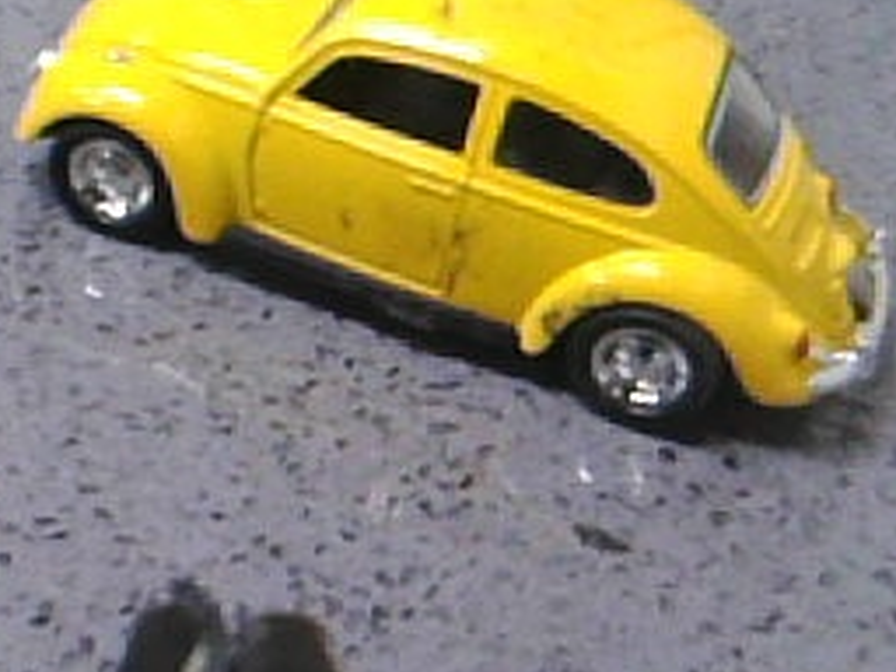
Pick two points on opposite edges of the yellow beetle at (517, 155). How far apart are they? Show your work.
Physical size ≈ 10.6 cm
Edges: (91, 0), (886, 290)
Size in the image = √((886 - 91)² + (290 - 0)²) = 846 px
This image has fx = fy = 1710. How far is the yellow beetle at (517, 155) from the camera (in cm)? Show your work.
Distance from the camera = focal length × physical size / size in the image = 1710 × 10.6 / 846 = 21.4 cm
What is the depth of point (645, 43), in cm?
20.0
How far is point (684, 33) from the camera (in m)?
0.203
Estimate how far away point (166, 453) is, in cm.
19.0
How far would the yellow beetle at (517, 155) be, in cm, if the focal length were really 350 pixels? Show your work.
Distance from the camera = focal length × physical size / size in the image = 350 × 10.6 / 846 = 4.4 cm
